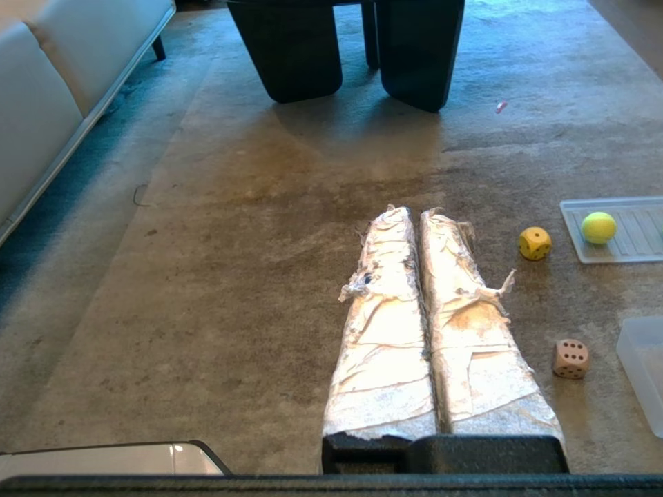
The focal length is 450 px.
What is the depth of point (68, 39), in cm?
108.3
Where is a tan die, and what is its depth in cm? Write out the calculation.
Position in the image: (570, 359)
Edge pixels: (571, 339), (571, 379)
Apparent size = 379 − 339 = 40 px
Real size ≈ 6.7 cm
Depth = focal length × real size / apparent size = 450 × 6.7 / 40 = 75.4 cm
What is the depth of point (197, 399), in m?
0.778
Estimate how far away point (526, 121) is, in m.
1.260
